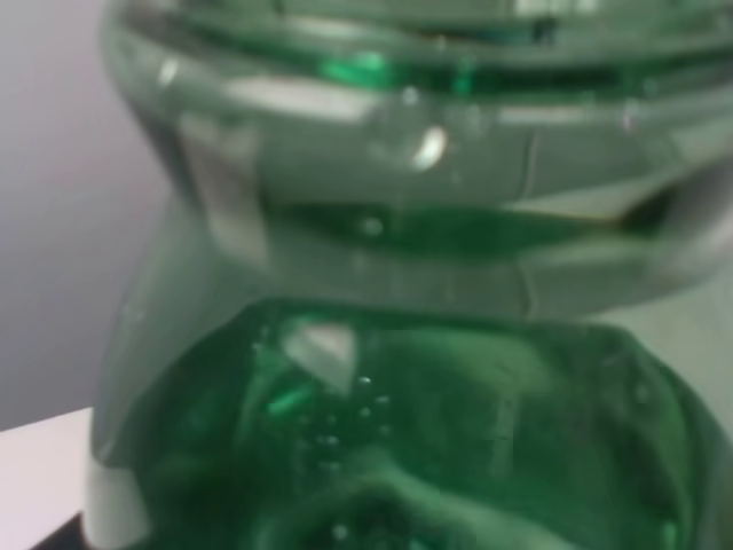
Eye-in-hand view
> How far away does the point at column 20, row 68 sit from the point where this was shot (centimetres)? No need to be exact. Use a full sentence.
Seen from the camera, the point at column 20, row 68 lies at a depth of 29cm.
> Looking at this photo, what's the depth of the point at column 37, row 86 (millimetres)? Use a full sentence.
Relative to the camera, the point at column 37, row 86 sits at a depth of 292mm.
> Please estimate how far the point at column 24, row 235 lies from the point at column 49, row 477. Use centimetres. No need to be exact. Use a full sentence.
The actual distance between the point at column 24, row 235 and the point at column 49, row 477 is close to 13cm.
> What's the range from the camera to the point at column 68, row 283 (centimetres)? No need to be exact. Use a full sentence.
The distance between the lens and the point at column 68, row 283 is 33cm.
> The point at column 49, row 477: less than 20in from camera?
Yes.
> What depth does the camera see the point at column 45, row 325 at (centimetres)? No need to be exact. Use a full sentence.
Along the camera's viewing axis, the point at column 45, row 325 is 34cm out.
